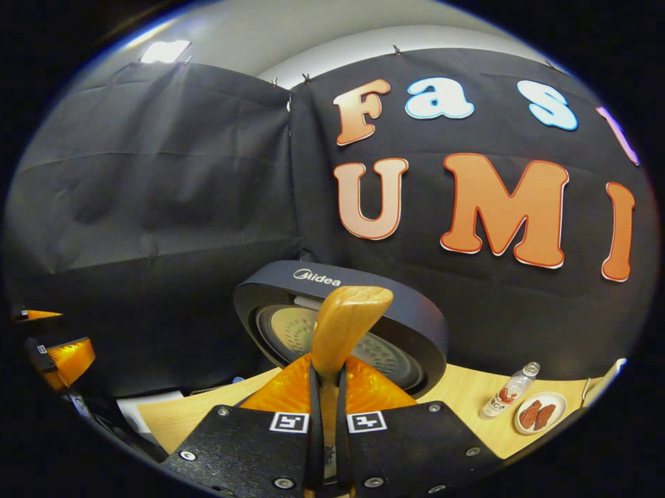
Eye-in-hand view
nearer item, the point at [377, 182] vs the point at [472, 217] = The point at [472, 217].
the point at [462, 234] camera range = 559 millimeters.
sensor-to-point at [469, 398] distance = 358 millimeters.
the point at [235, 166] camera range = 811 millimeters.
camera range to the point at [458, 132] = 508 millimeters.
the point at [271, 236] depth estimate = 954 millimeters.
